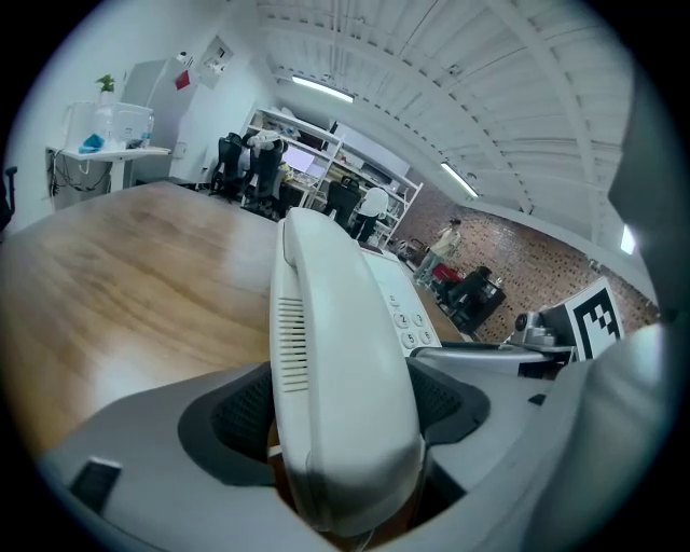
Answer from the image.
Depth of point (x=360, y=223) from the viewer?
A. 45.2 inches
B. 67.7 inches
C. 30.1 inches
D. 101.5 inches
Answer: D
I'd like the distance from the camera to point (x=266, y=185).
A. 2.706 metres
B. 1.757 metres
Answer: B
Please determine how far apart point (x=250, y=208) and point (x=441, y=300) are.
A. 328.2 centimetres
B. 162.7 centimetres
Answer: A
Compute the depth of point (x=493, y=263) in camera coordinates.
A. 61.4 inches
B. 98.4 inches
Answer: B
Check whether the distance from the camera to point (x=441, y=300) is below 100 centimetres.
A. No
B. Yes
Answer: A
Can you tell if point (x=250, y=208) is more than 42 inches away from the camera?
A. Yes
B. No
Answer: A
